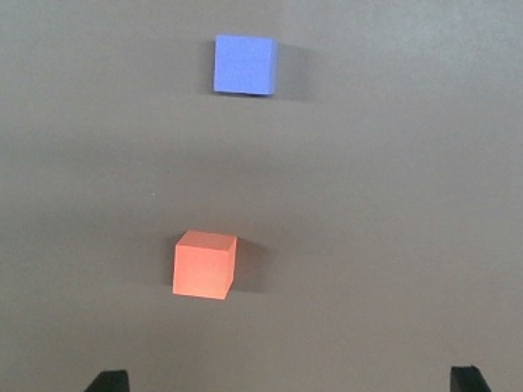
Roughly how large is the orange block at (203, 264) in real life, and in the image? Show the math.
Physical size ≈ 7.5 cm
Edge pixels: (200, 297), (207, 234)
Size in pixels = sqrt((207 - 200)^2 + (297 - 234)^2) = 63 px
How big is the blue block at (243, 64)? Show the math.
Physical size ≈ 6.5 cm
Edge pixels: (216, 64), (276, 66)
Size in pixels = sqrt((276 - 216)^2 + (66 - 64)^2) = 60 px
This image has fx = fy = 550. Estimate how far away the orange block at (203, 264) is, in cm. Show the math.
Depth = focal length * physical size / size in pixels = 550 * 7.5 / 63 = 65.5 cm
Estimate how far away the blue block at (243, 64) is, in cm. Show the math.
Depth = focal length * physical size / size in pixels = 550 * 6.5 / 60 = 59.6 cm
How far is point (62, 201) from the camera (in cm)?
67.9
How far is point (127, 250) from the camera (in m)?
0.690
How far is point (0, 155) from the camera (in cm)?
67.0
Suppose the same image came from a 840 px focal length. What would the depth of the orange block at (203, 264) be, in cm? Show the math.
Depth = focal length * physical size / size in pixels = 840 * 7.5 / 63 = 100.0 cm
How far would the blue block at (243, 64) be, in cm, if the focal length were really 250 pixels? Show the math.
Depth = focal length * physical size / size in pixels = 250 * 6.5 / 60 = 27.1 cm
